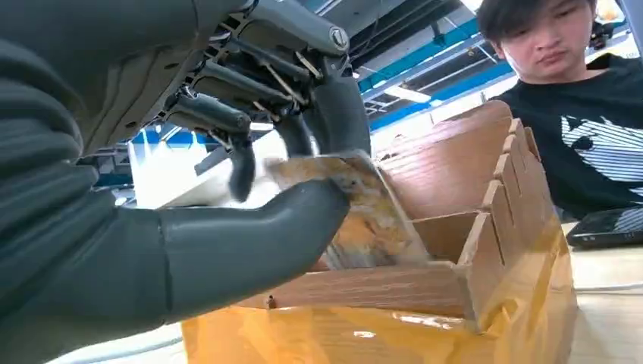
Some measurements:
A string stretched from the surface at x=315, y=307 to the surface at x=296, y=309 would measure 14 millimetres.
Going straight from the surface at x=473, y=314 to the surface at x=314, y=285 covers 73 millimetres.
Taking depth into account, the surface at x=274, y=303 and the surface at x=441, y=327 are 94 millimetres apart.
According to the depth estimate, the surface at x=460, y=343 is 117 millimetres from the camera.
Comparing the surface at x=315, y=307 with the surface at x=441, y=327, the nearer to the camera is the surface at x=441, y=327.
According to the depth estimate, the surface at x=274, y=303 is 179 millimetres from the camera.
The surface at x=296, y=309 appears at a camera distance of 167 millimetres.
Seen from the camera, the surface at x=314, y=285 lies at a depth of 158 millimetres.
